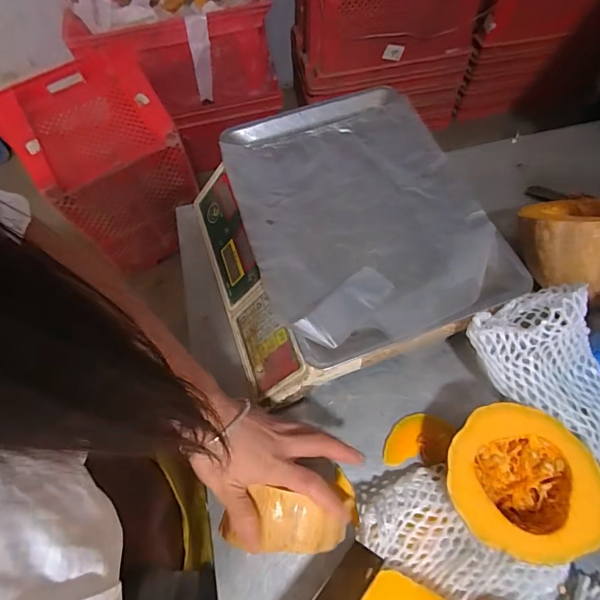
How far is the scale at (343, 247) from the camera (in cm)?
48.0
